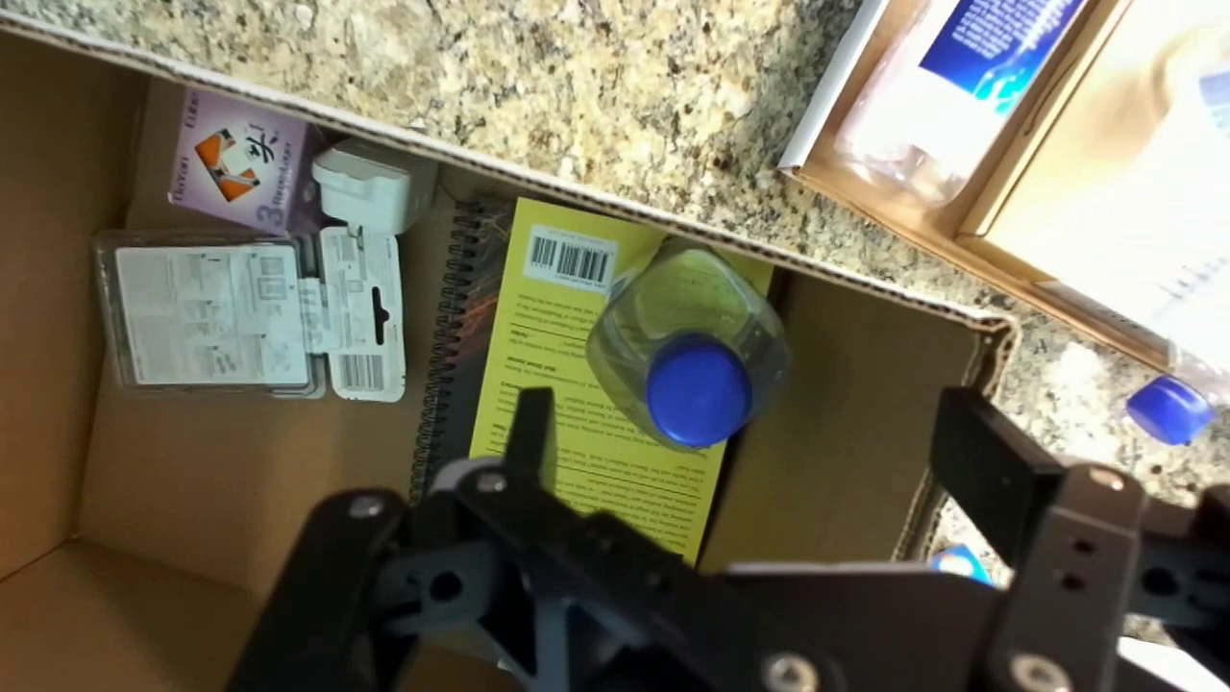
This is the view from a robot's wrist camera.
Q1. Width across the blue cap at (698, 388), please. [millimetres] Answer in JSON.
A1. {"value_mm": 31}

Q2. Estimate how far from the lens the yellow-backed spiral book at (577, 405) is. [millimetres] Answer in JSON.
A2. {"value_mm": 385}

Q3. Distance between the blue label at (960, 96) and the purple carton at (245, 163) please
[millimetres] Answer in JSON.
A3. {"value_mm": 339}

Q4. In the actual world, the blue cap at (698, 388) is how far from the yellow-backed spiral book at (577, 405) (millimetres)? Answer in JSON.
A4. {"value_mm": 195}

